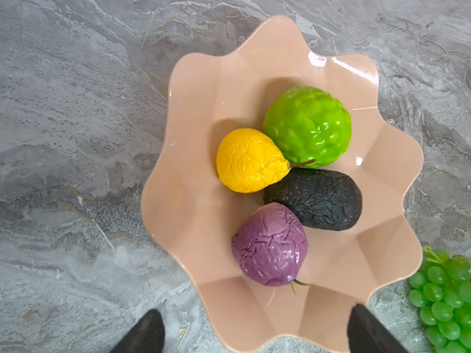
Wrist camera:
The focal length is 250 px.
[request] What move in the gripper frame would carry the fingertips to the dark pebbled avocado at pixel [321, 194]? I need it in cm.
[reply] right 5.8 cm / down 2.3 cm / forward 12.5 cm
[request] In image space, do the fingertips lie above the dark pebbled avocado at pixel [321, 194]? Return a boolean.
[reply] false
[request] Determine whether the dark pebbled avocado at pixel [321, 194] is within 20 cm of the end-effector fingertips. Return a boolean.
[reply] true
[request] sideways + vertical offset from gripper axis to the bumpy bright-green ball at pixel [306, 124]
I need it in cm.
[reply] right 4.2 cm / up 3.3 cm
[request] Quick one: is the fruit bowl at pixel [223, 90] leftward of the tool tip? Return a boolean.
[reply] true
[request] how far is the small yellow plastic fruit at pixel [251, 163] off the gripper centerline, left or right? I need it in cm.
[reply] left 0.1 cm
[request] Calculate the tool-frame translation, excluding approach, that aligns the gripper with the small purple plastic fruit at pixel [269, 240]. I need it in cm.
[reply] right 1.1 cm / down 3.1 cm
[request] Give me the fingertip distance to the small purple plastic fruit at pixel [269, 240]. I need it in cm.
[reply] 8.6 cm
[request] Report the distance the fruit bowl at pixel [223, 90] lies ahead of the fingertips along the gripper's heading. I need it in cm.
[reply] 16.5 cm
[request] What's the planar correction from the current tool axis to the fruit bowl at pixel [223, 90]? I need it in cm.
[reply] left 2.5 cm / up 5.0 cm
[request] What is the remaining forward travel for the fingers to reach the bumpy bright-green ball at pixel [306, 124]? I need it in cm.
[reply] 13.0 cm
